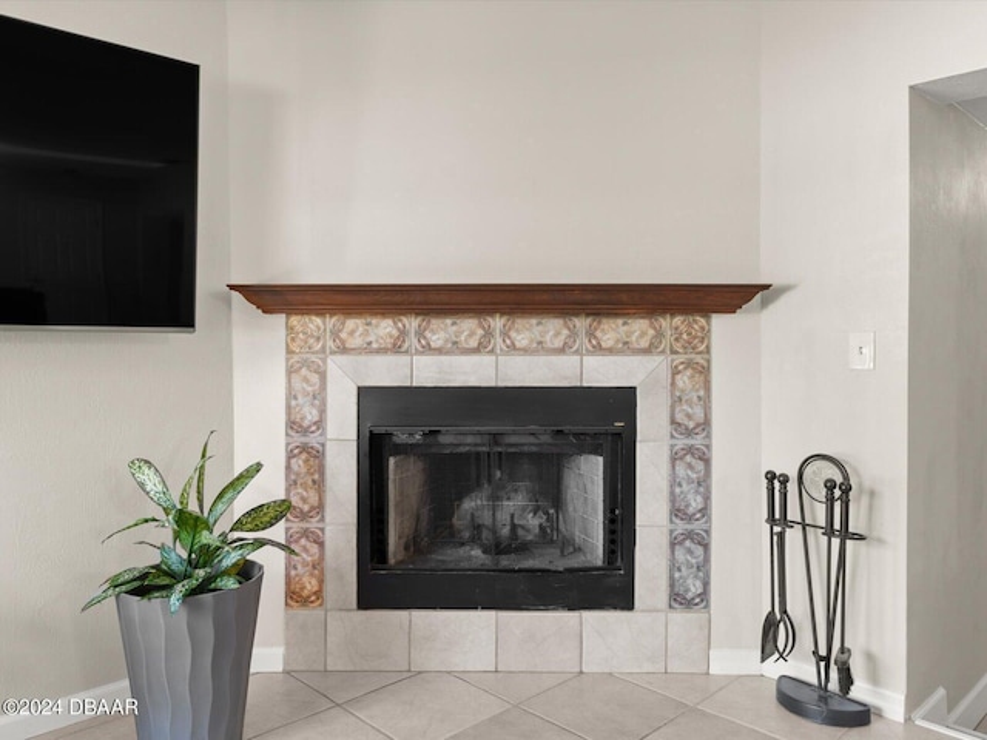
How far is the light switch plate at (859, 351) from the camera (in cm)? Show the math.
Edge pixels: (861, 332), (861, 370)
Actual span ≈ 11.6 cm
Apparent span = 370 − 332 = 38 px
Focal length ≈ 730 px
Depth = focal length × actual span / apparent span = 730 × 11.6 / 38 = 222.8 cm
